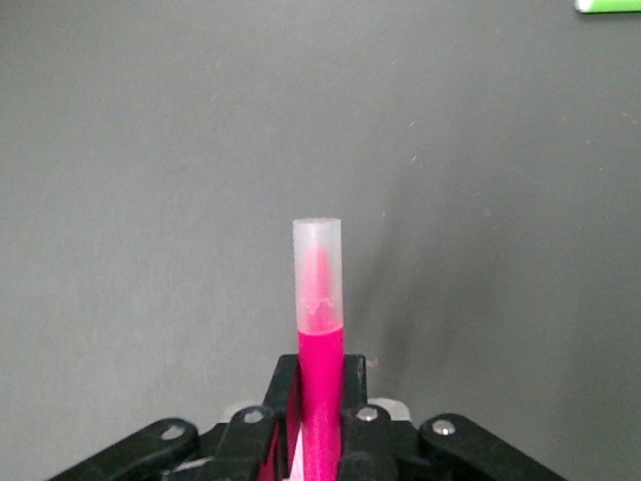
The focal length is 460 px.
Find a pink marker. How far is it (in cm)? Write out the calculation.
Location: (315, 236)
Edge pixels: (300, 364), (343, 363)
Apparent span = √((343 - 300)² + (364 - 363)²) = 43 px
Real span ≈ 1.4 cm
Depth = focal length × real span / apparent span = 460 × 1.4 / 43 = 15.0 cm
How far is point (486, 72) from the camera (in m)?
0.38
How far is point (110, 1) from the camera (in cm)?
33.5
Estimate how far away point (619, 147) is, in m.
0.39
